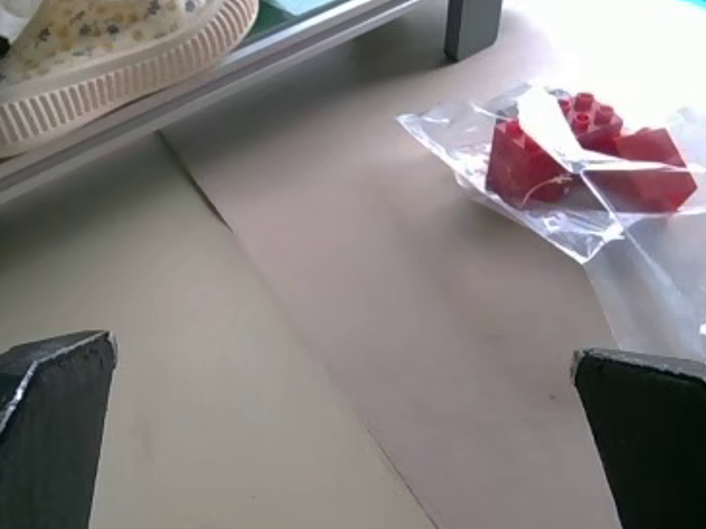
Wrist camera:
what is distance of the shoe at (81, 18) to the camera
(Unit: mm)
about 337 mm
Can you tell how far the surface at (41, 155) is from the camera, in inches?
about 13 in
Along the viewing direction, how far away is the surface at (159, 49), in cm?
about 34 cm
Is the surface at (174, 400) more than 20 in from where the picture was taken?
no
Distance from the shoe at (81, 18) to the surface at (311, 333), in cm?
about 17 cm
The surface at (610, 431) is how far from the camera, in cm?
about 10 cm
